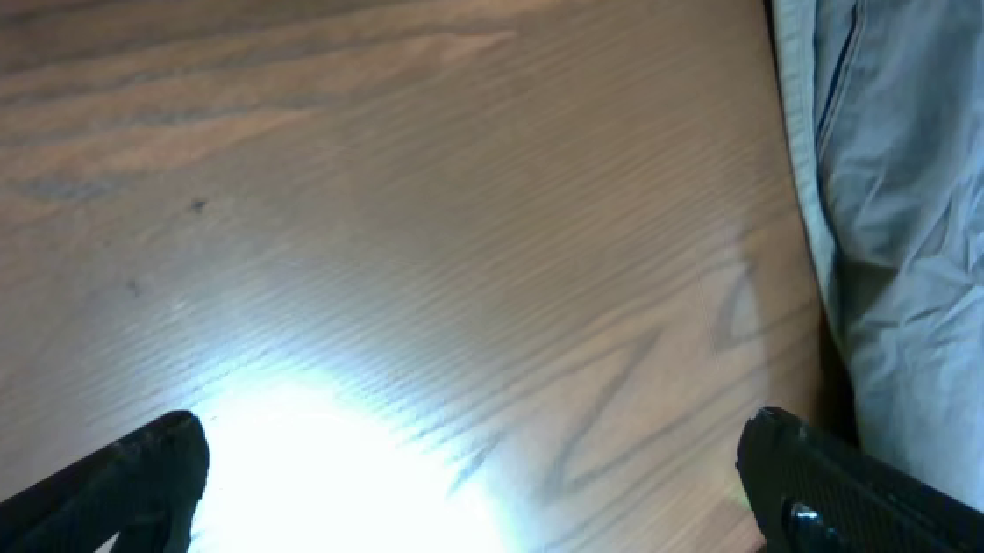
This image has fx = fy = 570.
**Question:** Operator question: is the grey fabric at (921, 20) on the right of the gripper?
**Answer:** Yes.

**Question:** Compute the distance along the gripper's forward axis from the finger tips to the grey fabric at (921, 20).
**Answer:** 30.1 centimeters.

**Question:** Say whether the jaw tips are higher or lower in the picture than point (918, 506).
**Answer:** Higher.

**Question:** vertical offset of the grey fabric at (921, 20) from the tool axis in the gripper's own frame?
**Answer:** Up: 4.0 centimeters.

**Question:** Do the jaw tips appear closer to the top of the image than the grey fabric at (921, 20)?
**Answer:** No.

